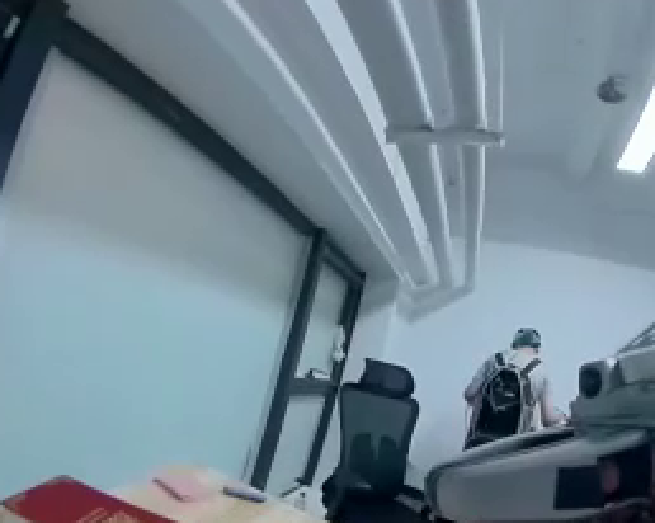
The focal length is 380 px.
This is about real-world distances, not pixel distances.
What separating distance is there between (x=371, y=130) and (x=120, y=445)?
5.168 feet

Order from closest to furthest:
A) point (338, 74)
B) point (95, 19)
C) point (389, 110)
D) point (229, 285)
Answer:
point (95, 19)
point (338, 74)
point (389, 110)
point (229, 285)

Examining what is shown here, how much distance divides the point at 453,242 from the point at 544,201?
163.1 cm

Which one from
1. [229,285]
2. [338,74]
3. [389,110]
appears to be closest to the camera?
[338,74]

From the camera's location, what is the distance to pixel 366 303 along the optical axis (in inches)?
120.47

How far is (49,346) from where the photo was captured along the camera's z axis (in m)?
0.822

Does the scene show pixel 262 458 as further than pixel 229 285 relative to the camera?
Yes

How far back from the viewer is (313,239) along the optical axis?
2267mm

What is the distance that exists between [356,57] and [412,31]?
19.2cm

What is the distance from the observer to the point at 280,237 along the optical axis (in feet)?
6.481

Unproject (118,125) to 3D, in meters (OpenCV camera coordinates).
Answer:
(-0.586, -0.431, 1.021)

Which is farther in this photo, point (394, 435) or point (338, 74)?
point (394, 435)

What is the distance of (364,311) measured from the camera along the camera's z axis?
9.982 feet

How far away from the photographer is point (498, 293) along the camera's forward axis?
3.740 meters

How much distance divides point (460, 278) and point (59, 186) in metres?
3.327

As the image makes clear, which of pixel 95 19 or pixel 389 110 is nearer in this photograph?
pixel 95 19

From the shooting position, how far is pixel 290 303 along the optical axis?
215.8cm

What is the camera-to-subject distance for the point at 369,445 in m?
1.902

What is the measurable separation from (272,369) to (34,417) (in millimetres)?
1381

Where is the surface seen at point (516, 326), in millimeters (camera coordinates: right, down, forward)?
(1791, 540, 3607)

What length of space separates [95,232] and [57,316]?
0.269 metres

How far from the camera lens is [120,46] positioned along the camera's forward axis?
0.915 meters

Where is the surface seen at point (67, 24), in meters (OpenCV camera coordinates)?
(-0.603, -0.654, 0.792)
